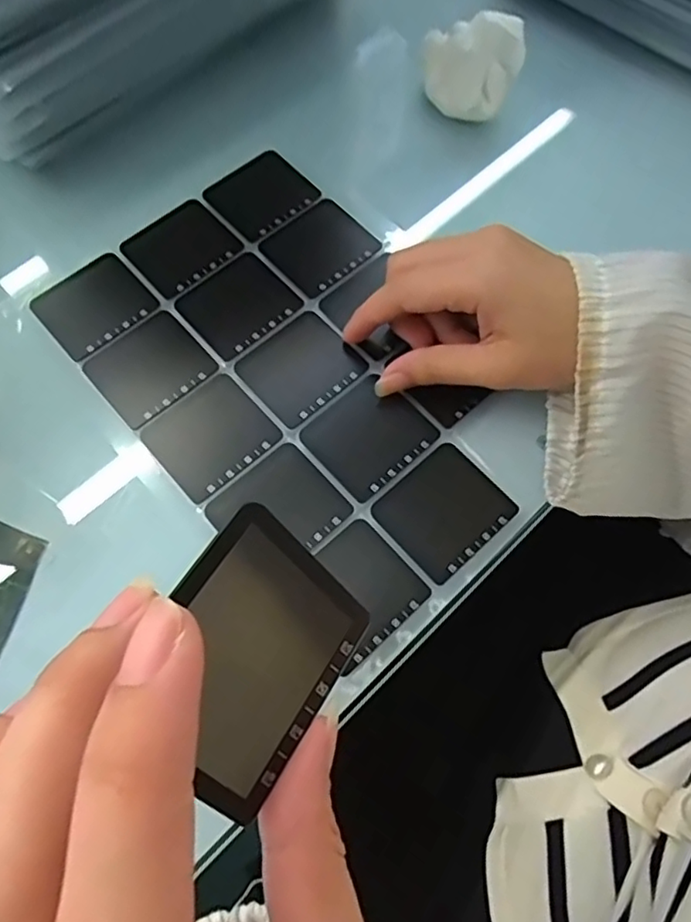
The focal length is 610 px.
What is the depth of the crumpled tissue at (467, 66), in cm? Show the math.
Opposite edges: (481, 10), (481, 122)
Real span ≈ 6.8 cm
Span in the image = 122 - 10 = 112 px
Distance = focal length * real span / span in the image = 610 * 6.8 / 112 = 37.0 cm
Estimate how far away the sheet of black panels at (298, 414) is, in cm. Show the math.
Opposite edges: (158, 218), (454, 574)
Real span ≈ 24.5 cm
Span in the image = sqrt((454 - 158)^2 + (574 - 218)^2) = 463 px
Distance = focal length * real span / span in the image = 610 * 24.5 / 463 = 32.3 cm
